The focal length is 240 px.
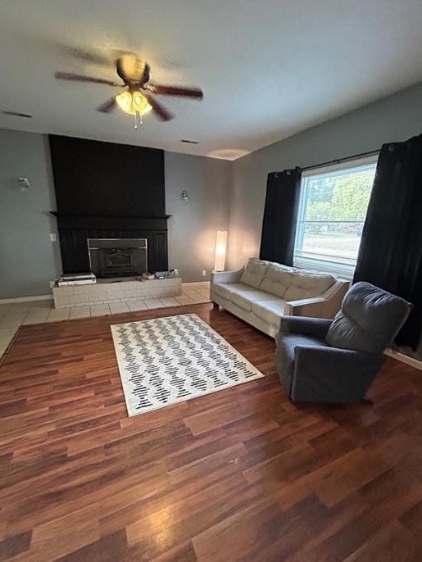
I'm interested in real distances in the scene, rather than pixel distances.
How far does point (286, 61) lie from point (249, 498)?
316 cm

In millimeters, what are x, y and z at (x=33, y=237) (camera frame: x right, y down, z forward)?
(-3006, -712, 4079)

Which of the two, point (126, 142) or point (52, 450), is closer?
point (52, 450)

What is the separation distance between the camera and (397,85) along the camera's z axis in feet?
8.13

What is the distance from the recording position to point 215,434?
1646mm

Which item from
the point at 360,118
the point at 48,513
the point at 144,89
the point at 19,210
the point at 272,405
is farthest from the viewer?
the point at 19,210

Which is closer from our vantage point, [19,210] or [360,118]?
[360,118]

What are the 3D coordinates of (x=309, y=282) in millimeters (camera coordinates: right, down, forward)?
(1219, 27, 3069)

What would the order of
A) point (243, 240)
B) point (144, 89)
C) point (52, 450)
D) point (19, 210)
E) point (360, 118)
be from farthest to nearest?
point (243, 240) > point (19, 210) > point (360, 118) > point (144, 89) > point (52, 450)

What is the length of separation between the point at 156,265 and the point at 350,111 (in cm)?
381

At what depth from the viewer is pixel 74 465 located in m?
1.39

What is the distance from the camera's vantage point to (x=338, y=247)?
3.39m

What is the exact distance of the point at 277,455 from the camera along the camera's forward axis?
59.5 inches

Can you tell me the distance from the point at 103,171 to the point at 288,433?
15.4 feet

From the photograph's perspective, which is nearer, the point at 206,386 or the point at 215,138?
the point at 206,386

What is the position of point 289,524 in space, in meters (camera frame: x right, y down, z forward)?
(0.38, 1.19, 1.15)

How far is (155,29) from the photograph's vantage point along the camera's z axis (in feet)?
5.94

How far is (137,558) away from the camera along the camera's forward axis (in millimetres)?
1001

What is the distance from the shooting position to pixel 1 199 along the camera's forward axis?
12.5 ft

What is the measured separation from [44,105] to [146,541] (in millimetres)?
4123

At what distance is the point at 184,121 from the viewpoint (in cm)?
338

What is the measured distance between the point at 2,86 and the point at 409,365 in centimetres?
512

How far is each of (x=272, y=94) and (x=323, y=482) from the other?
338 cm
